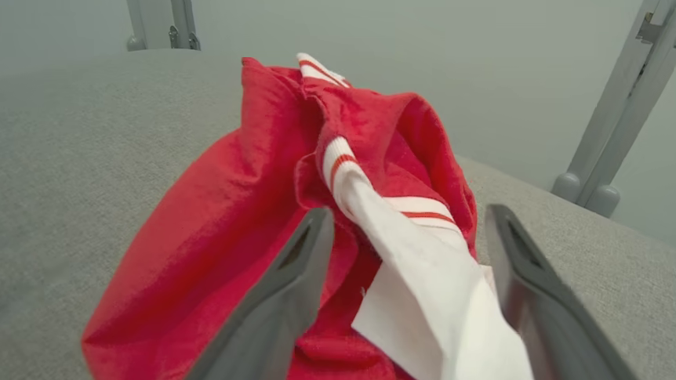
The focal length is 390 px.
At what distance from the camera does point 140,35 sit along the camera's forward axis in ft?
2.927

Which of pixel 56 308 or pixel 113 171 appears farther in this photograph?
pixel 113 171

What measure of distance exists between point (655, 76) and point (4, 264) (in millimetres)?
670

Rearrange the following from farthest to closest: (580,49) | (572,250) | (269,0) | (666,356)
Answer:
(269,0)
(580,49)
(572,250)
(666,356)

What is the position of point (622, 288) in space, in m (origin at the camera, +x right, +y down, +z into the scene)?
(0.176, 0.062, 0.216)

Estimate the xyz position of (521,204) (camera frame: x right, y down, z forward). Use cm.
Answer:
(14.6, 1.2, 29.0)

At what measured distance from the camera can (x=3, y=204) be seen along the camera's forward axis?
0.288 m

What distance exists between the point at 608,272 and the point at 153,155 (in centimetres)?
35.3

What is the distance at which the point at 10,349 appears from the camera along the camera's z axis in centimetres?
21.3

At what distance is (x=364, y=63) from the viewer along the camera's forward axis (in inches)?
28.49

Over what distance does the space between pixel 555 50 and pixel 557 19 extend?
0.135 feet

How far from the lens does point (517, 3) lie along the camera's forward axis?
51.7 cm

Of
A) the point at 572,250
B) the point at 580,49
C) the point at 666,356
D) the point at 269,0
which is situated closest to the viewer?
the point at 666,356

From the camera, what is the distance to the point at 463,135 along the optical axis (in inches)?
25.96

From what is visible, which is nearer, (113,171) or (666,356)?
(666,356)

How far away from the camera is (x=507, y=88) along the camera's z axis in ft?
1.893

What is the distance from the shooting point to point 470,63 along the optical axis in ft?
1.957

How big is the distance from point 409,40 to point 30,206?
21.92 inches

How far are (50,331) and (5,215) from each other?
0.108 metres

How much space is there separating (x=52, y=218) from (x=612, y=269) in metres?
0.372

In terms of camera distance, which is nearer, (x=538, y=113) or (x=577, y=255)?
(x=577, y=255)

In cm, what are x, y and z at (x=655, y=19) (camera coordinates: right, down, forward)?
(39.4, -21.5, 42.1)

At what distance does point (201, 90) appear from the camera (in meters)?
0.472
